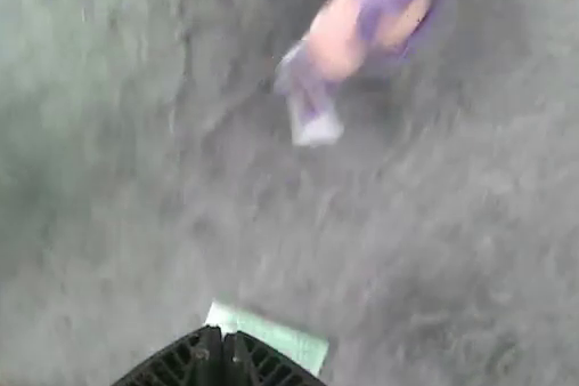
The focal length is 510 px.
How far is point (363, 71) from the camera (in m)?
0.242
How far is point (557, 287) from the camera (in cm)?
26.0
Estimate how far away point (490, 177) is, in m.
0.252
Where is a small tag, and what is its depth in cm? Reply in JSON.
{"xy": [310, 120], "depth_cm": 24.2}
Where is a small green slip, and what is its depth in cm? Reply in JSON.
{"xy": [276, 334], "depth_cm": 25.2}
